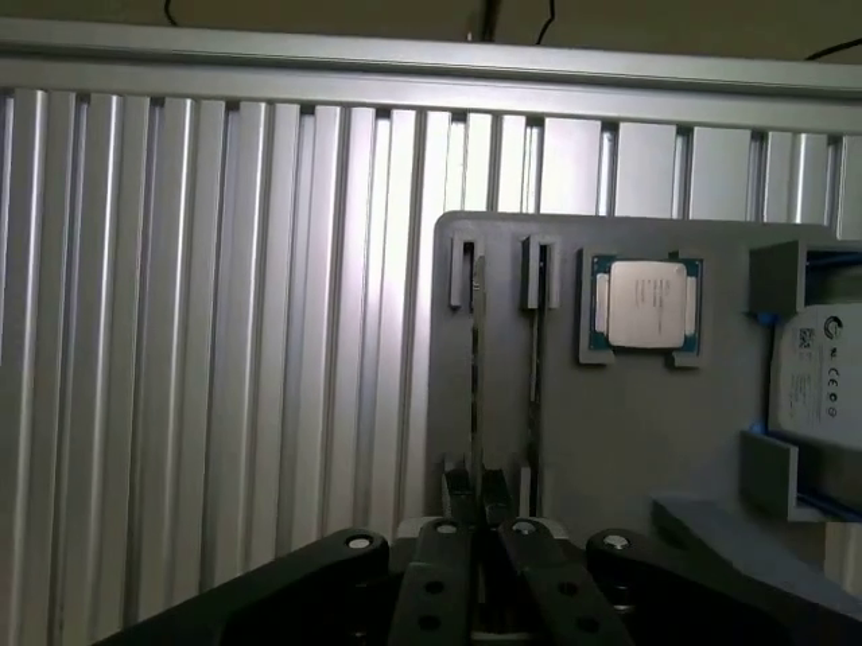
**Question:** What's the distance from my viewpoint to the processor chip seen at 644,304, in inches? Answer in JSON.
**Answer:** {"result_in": 10}

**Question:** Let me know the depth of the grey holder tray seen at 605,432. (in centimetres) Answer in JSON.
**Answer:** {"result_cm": 27}

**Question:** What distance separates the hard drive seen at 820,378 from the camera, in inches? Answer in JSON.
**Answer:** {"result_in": 9}

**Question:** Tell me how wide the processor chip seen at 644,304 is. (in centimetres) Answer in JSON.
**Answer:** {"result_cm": 5}

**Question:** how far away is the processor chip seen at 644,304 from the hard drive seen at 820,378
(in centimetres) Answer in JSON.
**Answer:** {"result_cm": 8}

